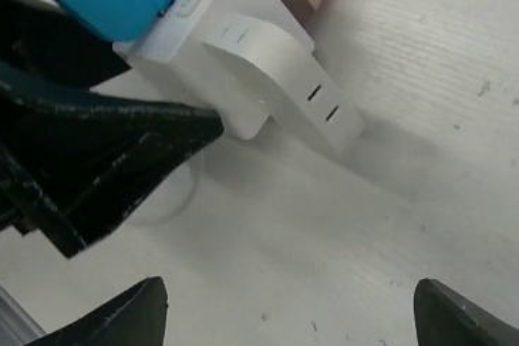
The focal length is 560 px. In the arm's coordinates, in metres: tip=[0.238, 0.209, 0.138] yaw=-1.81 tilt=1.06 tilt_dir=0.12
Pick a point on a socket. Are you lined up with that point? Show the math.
Socket: pixel (213, 24)
Going straight down, the gripper lands at: (436, 283)
Gap right in the image: about -0.065 m
Gap up in the image: about 0.106 m
Image right, in the arm's axes = (cos(yaw), sin(yaw)) = (cos(-1.81), sin(-1.81)) = (-0.237, -0.972)
Image up, in the arm's axes = (-sin(yaw), cos(yaw)) = (0.972, -0.237)
Move = gap right * image right + gap up * image up = -0.065 * (-0.237, -0.972) + 0.106 * (0.972, -0.237) = (0.118, 0.038) m
New position = tip + move = (0.238, 0.209) + (0.118, 0.038) = (0.356, 0.247) m
Length of the move = sqrt(0.118^2 + 0.038^2) = 0.124 m
Lined up (within 0.02 m)? 0.124 >= 0.02, so no
